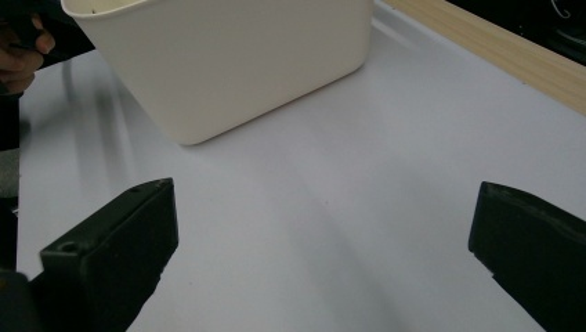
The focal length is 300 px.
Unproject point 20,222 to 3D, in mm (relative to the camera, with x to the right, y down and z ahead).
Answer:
(-263, 54, 288)

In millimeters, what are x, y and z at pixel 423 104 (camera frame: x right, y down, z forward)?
(134, -63, 307)

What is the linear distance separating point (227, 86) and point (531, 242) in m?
0.247

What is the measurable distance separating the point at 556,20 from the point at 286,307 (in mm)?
1588

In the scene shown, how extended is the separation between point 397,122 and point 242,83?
0.509 feet

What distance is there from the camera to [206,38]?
0.227 metres

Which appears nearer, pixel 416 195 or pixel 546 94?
pixel 416 195

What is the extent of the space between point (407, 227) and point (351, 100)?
151mm

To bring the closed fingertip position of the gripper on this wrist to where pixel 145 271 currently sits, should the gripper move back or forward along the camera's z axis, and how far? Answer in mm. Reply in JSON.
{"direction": "back", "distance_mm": 41}

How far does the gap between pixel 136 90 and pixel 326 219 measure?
0.188m

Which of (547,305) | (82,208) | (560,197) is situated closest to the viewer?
(547,305)

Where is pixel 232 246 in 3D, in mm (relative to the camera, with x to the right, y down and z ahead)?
(-49, 66, 245)

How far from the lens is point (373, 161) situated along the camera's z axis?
0.275 metres

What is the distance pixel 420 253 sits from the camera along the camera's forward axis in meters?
0.222

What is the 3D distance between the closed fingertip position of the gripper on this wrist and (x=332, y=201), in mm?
149

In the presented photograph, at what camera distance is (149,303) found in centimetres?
22.7

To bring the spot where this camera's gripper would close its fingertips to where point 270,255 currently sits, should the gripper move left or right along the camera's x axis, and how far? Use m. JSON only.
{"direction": "left", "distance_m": 0.026}

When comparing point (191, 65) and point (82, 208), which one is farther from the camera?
point (82, 208)

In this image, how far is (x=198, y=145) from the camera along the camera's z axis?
315 millimetres

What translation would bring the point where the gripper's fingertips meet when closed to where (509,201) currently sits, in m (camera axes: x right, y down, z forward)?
(0.045, 0.002, -0.039)

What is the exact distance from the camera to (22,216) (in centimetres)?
29.1

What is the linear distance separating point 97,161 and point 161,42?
180 millimetres

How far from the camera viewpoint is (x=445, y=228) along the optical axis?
0.755 feet

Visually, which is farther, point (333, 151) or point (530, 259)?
point (333, 151)

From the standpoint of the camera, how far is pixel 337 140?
0.295m

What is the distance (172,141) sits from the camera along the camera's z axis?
32.4 centimetres

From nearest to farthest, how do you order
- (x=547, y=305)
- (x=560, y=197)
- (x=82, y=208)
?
(x=547, y=305) → (x=560, y=197) → (x=82, y=208)
